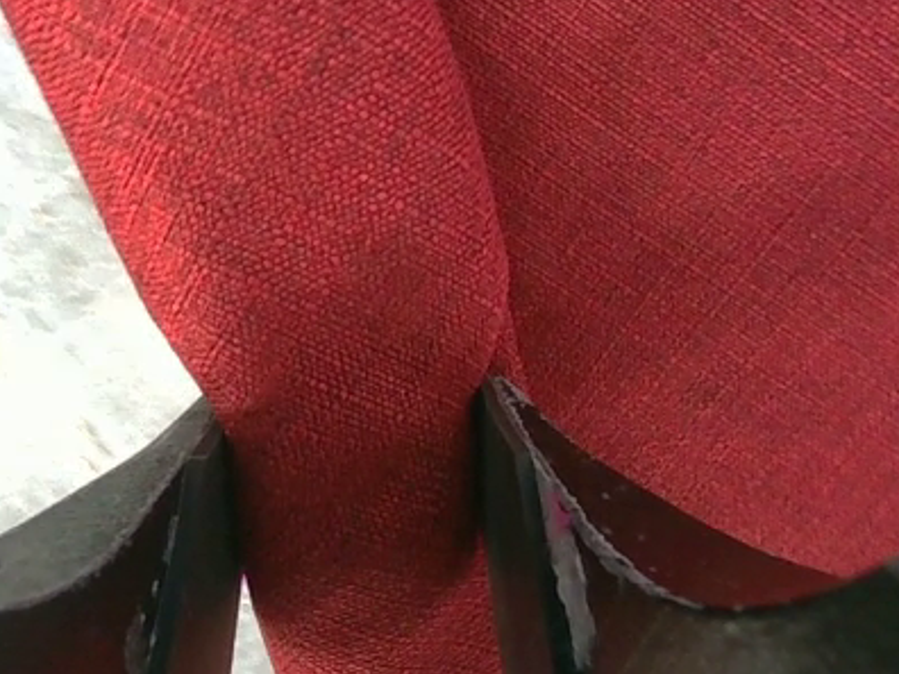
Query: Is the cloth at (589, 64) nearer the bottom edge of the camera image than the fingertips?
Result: no
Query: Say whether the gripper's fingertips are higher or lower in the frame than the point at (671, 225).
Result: lower
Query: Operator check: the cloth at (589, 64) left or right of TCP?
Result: right
